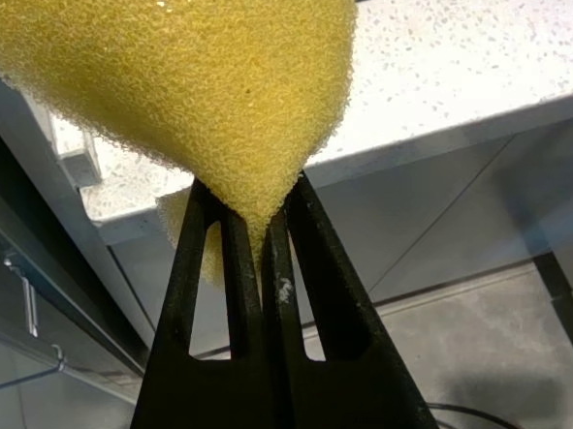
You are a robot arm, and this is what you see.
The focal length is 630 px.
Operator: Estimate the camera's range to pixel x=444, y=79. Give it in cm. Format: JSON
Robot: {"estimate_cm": 38.8}
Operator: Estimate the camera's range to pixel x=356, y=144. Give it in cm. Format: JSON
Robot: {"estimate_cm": 36.8}
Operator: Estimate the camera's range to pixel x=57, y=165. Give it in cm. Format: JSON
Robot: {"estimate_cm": 30.7}
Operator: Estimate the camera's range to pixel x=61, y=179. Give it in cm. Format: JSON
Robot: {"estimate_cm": 32.3}
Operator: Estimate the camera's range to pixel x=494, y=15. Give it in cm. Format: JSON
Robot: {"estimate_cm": 40.8}
